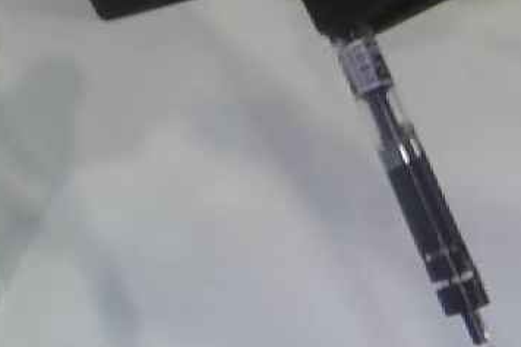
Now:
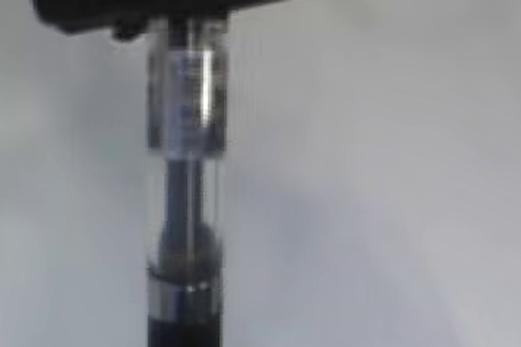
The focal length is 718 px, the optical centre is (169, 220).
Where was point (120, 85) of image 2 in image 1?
[331, 146]
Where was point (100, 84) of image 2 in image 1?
[314, 148]
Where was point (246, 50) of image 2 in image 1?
[437, 98]
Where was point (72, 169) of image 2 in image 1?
[305, 218]
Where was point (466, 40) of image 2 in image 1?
out of view
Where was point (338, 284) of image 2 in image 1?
out of view
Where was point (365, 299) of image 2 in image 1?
out of view
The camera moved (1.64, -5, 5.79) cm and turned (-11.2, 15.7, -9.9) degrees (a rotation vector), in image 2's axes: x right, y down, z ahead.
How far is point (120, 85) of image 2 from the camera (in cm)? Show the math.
Same point in image 1: (331, 146)
Lens distortion: small
Corrected for the turn = (331, 146) rotated by (11.2, -15.7, 9.9) degrees = (157, 16)
Parallax in y = 16 - 85 = -69 px
Pixels from centre = 16 - 220 = -204 px
Depth = (focal length * move down - pixels from centre * move ahead) / parallax = (718 * (-5) - (-204) * 5.79) / (-69) = (-3590 - (-1181.16)) / (-69) = -2408.84 / (-69) = 34.9 cm
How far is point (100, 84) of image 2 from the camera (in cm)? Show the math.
Same point in image 1: (314, 148)
Lens distortion: small
Corrected for the turn = (314, 148) rotated by (11.2, -15.7, 9.9) degrees = (140, 14)
Parallax in y = 14 - 84 = -70 px
Pixels from centre = 14 - 220 = -206 px
Depth = (focal length * move down - pixels from centre * move ahead) / parallax = (718 * (-5) - (-206) * 5.79) / (-70) = (-3590 - (-1192.74)) / (-70) = -2397.26 / (-70) = 34.2 cm
